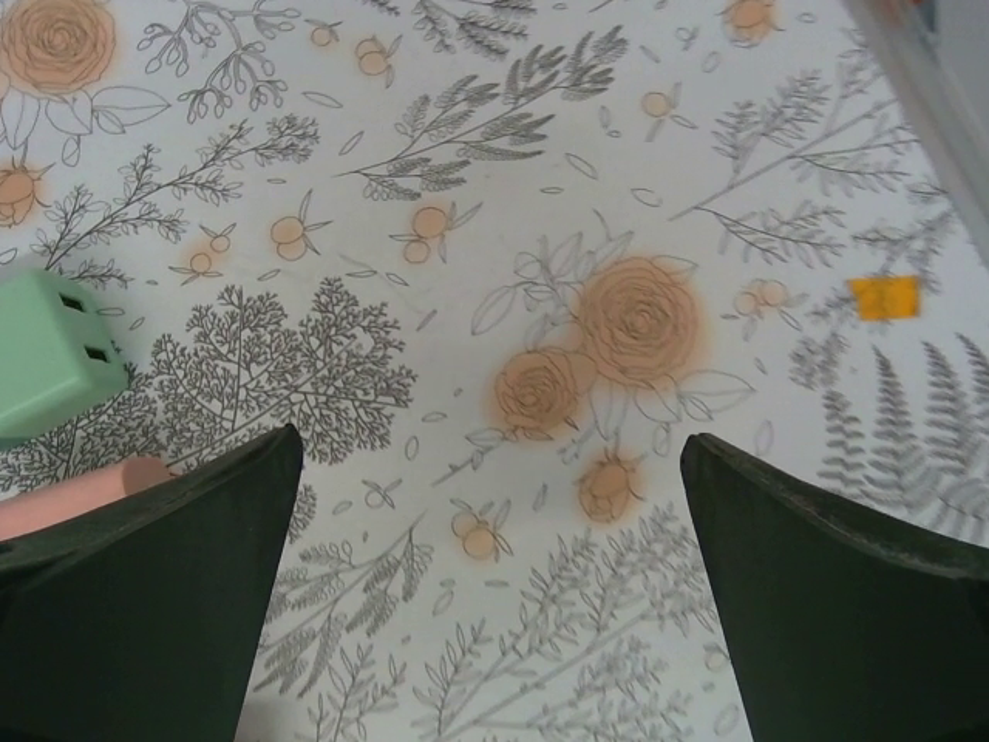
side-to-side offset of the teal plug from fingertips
123mm to the left or so.

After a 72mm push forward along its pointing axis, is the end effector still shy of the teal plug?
no

